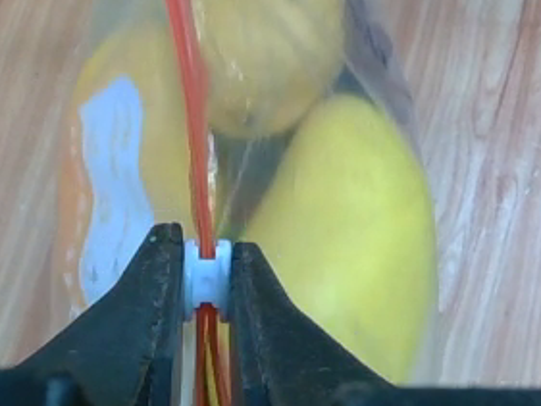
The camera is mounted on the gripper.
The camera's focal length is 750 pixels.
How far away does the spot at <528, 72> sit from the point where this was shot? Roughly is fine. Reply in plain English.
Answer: About 39 cm.
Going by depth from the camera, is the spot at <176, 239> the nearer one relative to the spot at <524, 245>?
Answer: Yes.
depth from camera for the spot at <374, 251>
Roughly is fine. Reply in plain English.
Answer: About 24 cm from the camera.
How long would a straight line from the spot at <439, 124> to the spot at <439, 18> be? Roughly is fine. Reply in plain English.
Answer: 6 cm
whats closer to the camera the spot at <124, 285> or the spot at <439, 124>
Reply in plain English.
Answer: The spot at <124, 285>, it seems.
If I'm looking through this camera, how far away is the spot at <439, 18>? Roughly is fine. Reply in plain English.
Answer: 40 cm, roughly.
